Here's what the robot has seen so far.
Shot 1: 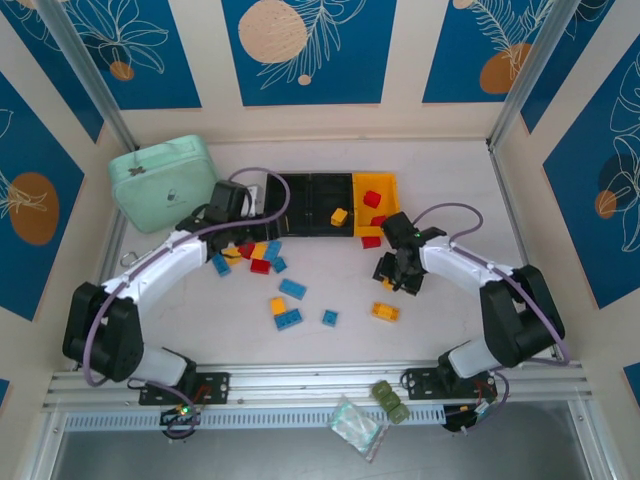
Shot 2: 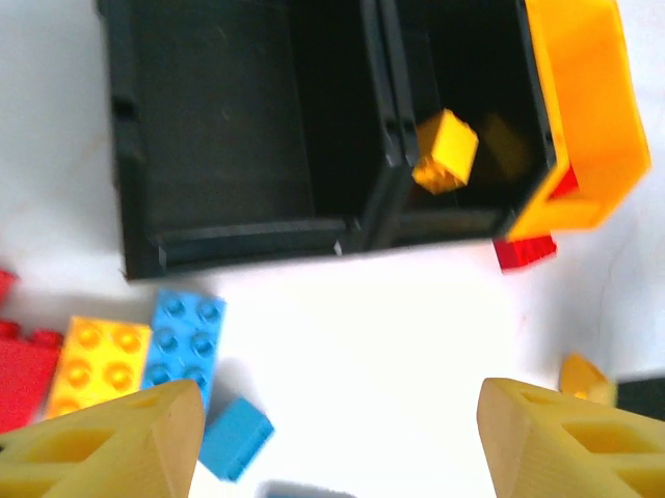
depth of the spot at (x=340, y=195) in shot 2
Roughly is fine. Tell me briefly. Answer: Its depth is about 9 inches.
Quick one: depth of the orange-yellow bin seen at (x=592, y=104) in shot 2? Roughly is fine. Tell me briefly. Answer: 13 inches.
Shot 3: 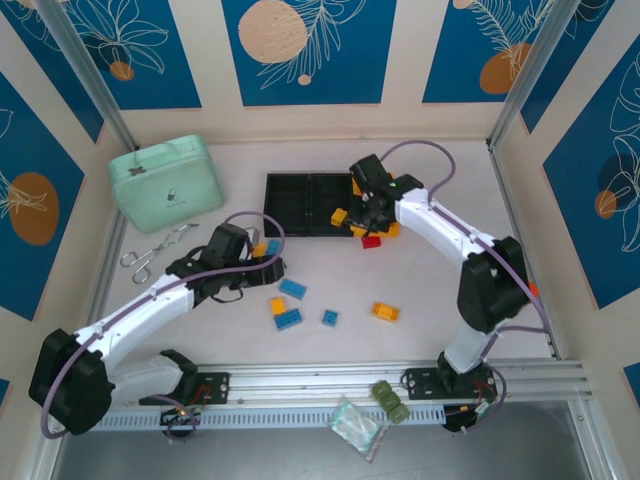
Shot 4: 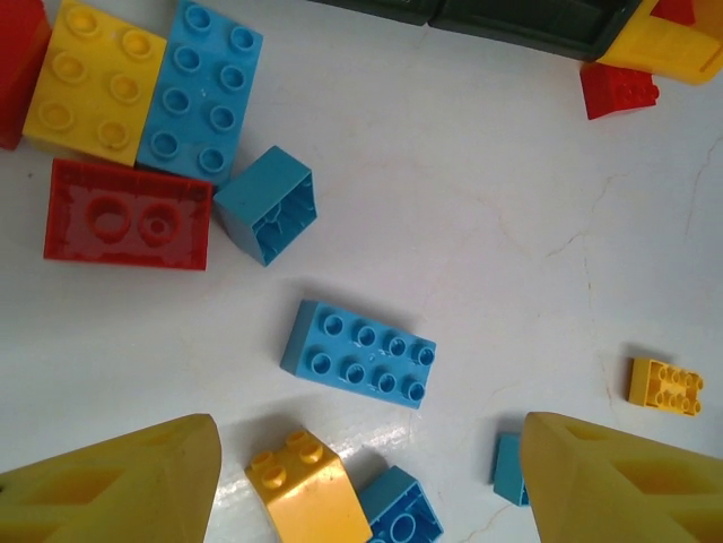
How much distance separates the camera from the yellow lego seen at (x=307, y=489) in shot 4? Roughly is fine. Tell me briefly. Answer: Close to 6 inches.
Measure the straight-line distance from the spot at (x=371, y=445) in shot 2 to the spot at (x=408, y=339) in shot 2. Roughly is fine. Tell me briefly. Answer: Approximately 3 inches.
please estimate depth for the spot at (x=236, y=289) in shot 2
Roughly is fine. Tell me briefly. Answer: About 9 inches from the camera.
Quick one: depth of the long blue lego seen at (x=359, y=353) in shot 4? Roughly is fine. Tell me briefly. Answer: Roughly 7 inches from the viewpoint.
